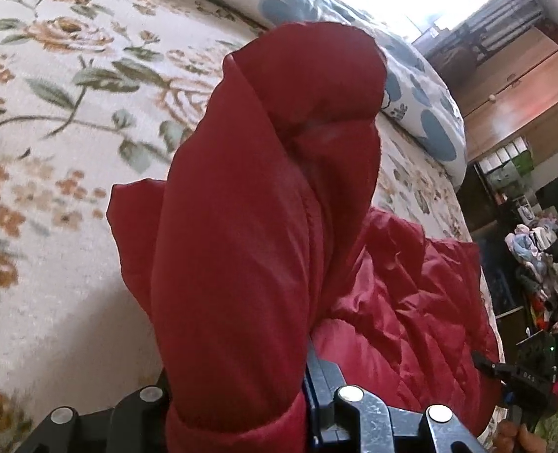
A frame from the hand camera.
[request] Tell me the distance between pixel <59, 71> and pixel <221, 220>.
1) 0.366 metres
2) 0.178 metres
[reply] 1
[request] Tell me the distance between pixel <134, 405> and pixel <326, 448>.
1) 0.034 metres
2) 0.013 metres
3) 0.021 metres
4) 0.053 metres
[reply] 4
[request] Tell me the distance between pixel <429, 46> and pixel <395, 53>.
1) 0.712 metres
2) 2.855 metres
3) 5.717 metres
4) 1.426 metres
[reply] 1
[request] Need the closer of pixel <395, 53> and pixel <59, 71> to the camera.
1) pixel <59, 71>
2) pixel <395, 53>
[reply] 1
